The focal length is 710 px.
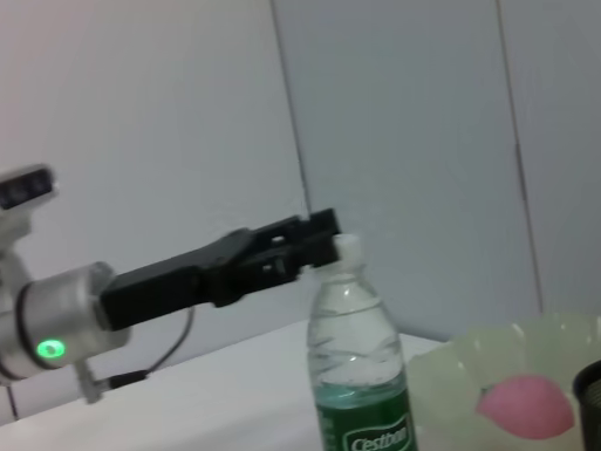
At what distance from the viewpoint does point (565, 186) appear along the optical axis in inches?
22.78

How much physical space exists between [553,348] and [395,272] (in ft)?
0.899

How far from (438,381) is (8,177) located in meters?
0.341

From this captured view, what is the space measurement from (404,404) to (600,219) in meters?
0.246

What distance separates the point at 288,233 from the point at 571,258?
0.279 meters

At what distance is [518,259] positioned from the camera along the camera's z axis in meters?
0.645

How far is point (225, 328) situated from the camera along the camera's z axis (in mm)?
917

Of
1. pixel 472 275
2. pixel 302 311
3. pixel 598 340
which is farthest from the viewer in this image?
pixel 302 311

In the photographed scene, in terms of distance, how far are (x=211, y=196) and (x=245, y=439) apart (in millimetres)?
365

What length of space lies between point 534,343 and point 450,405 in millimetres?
98

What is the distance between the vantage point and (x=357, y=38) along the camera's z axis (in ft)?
2.550

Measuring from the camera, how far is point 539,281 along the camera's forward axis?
0.630 metres

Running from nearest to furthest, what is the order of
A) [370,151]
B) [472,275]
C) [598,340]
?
[598,340] < [472,275] < [370,151]

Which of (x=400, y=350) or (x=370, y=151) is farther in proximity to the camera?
(x=370, y=151)

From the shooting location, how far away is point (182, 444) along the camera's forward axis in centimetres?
63.2

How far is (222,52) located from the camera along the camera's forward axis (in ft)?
2.929

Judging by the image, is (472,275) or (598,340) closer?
(598,340)

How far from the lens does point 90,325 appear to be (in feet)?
1.506

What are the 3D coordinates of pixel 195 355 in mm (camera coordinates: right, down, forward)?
(-132, 163, 899)

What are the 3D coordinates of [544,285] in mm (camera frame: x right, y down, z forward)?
(217, 53, 627)

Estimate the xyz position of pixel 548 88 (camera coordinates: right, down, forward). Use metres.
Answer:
(0.202, -0.111, 0.571)

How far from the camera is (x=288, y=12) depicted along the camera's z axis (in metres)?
0.885
